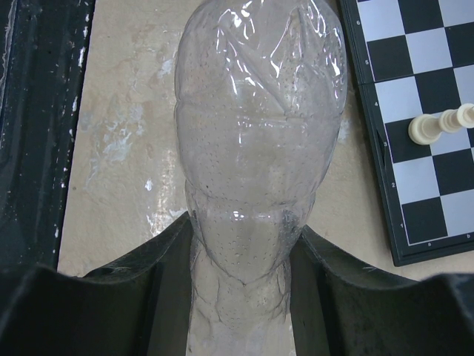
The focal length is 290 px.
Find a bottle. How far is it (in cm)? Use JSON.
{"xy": [261, 76], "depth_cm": 7.6}
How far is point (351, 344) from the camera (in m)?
0.06
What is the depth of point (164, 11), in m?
0.27
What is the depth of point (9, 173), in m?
0.25
